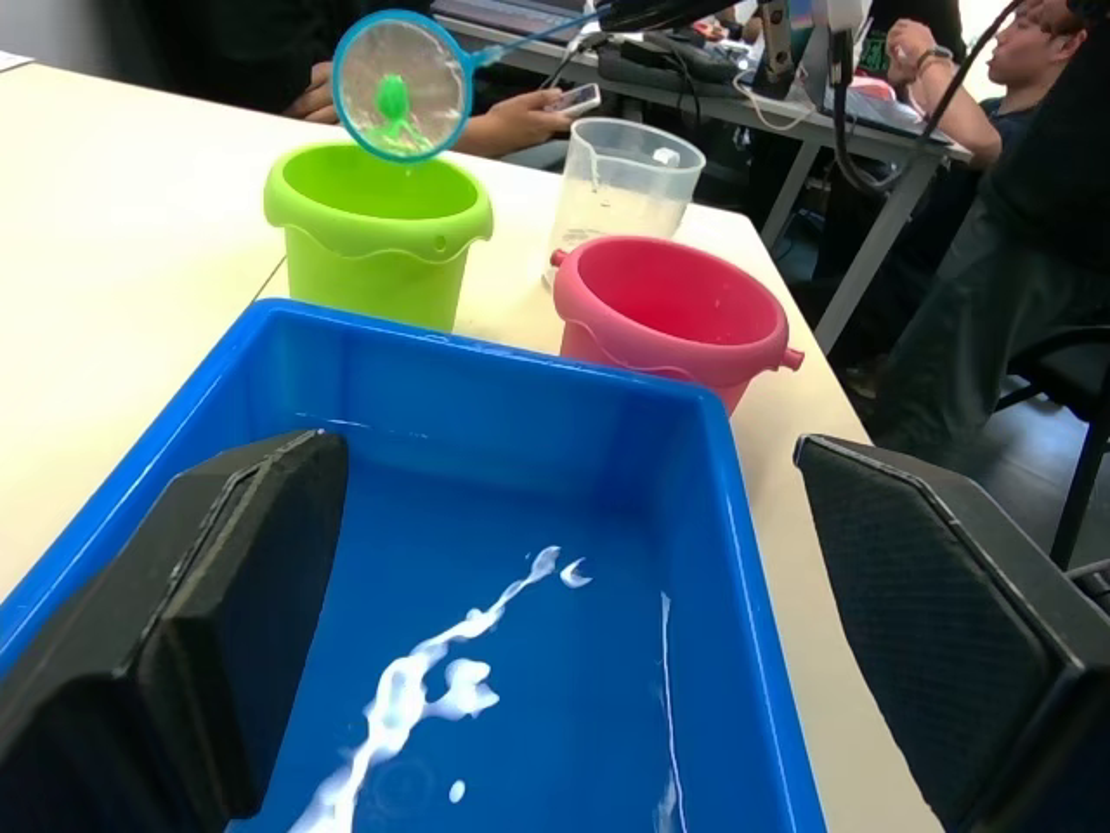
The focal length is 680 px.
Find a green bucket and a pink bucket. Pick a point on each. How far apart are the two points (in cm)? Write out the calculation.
Green bucket: pixel (378, 233), depth ≈ 29.8 cm
Pink bucket: pixel (649, 304), depth ≈ 38.1 cm
Difference across the image ≈ 13.2 cm
Depth difference = 38.1 - 29.8 = 8.3 cm
Distance = √(difference across the image² + depth difference²) = √(13.2² + 8.3²) = 15.6 cm
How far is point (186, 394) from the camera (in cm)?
21.1
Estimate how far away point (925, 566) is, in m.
0.07
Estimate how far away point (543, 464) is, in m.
0.28
